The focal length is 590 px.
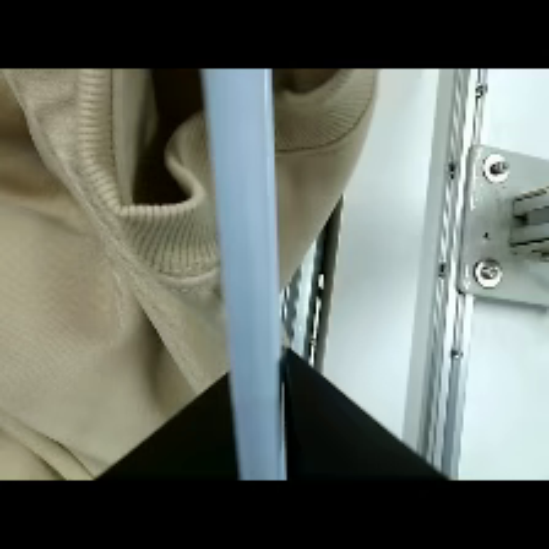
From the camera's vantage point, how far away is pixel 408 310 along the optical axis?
0.380 m

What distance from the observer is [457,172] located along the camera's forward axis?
1.264ft

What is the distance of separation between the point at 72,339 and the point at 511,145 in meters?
0.315

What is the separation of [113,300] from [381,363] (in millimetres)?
175

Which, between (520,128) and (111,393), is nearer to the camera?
(111,393)

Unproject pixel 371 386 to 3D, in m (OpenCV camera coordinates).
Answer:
(0.073, 0.064, 0.370)

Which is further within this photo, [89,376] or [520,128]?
[520,128]

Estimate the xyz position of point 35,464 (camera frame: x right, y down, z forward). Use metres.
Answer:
(-0.112, 0.092, 0.299)

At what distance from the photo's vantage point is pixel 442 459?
0.371m

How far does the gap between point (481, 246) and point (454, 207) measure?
0.031 meters

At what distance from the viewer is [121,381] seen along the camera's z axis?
29.1cm

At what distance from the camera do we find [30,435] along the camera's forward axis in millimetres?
296

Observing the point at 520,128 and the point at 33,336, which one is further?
the point at 520,128

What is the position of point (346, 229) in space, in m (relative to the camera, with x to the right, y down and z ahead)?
(0.058, -0.035, 0.373)

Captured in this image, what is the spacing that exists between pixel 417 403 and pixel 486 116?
0.200m

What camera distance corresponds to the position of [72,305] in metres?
0.294

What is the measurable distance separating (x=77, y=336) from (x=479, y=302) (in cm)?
25.6

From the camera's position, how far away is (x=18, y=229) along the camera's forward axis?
11.80 inches

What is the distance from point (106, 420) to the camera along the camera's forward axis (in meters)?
0.292

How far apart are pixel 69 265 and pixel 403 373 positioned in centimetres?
21.4

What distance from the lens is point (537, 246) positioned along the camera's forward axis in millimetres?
359
